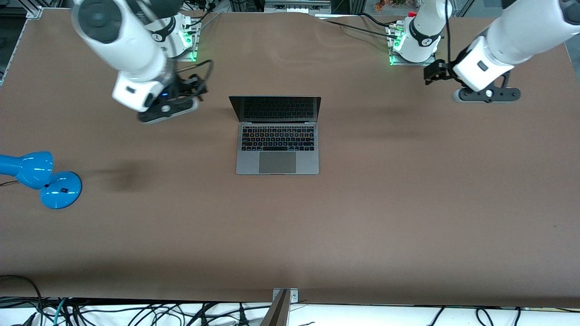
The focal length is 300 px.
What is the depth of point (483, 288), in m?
0.970
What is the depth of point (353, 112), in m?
1.177
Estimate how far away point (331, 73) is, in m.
1.233
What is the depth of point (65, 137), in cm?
114.5
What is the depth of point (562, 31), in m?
0.399
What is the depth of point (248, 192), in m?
1.067
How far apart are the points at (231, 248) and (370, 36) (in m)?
1.044
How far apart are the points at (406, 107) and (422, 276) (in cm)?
63.3
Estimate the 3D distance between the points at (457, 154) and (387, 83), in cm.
38.6
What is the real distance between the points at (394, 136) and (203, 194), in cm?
75.0
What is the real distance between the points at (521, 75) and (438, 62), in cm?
89.9
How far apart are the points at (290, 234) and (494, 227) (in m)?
0.712
